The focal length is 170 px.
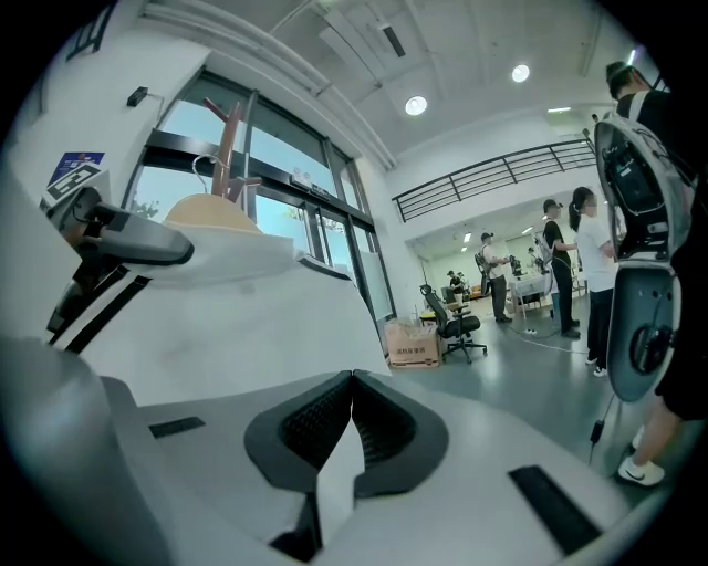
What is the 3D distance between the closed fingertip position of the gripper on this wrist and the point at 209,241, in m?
0.143

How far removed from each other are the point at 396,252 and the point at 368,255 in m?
0.732

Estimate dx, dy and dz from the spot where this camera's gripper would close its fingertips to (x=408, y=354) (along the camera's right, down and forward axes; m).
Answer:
(0.753, 0.932, 2.121)

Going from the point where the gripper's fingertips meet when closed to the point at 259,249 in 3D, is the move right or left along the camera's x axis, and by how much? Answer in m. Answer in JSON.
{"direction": "left", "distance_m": 0.085}

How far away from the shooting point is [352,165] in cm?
350.7

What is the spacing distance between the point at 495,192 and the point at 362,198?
10.457 ft

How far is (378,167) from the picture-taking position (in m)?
4.078

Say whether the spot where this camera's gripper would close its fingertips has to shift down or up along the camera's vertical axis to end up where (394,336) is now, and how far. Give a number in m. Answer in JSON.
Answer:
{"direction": "down", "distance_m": 0.694}

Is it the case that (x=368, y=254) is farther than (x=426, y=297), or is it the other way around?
(x=368, y=254)

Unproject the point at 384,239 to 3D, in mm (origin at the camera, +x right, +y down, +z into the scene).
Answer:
(571, -943, 3313)

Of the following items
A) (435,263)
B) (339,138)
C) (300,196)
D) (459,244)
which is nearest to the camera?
(300,196)

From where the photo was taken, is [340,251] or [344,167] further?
[344,167]

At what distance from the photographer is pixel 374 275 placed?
295.4 centimetres

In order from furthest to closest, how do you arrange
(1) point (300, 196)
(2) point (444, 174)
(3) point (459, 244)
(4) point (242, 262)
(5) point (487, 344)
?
(3) point (459, 244) → (2) point (444, 174) → (5) point (487, 344) → (1) point (300, 196) → (4) point (242, 262)

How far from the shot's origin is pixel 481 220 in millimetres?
3579

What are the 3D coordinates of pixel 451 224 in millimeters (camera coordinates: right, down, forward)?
(2357, -1498, 3668)

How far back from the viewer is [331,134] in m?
2.715

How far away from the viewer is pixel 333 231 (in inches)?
87.19

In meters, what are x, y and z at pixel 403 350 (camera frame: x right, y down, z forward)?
(0.674, 0.948, 2.270)

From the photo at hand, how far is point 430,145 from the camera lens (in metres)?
3.621

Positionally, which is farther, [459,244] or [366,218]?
[459,244]

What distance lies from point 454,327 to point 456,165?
13.364 feet

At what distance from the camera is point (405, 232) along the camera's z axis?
4213 mm

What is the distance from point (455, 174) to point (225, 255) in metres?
5.038

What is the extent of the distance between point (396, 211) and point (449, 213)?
4.597 feet

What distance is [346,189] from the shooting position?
121.82 inches

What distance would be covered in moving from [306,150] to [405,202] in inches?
114.95
